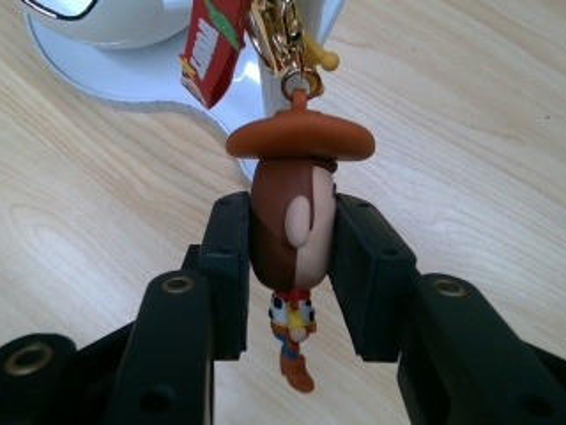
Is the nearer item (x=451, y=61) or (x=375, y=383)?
(x=375, y=383)

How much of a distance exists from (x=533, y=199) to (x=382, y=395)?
151mm

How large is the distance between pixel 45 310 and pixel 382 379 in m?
0.207

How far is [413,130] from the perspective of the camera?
9.88 inches

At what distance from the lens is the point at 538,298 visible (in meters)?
0.237

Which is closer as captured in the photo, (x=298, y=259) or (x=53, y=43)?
(x=298, y=259)

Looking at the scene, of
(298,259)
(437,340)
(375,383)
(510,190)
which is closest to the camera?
(437,340)

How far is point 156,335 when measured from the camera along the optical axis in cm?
5.8

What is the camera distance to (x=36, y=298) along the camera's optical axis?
8.96 inches

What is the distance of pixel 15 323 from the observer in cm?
22.5

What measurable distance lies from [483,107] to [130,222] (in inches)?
9.37

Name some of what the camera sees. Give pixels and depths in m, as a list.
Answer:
- cowboy figure keychain [292, 234]: 0.092 m

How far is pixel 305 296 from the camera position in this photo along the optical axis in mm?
98

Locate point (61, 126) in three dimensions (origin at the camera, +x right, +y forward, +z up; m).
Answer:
(-0.147, 0.245, 0.057)

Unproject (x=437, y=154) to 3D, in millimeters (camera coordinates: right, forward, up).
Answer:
(97, 249, 36)

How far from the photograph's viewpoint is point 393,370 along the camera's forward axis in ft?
0.746

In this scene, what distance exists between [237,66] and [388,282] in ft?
0.658

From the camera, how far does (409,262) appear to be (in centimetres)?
7.5
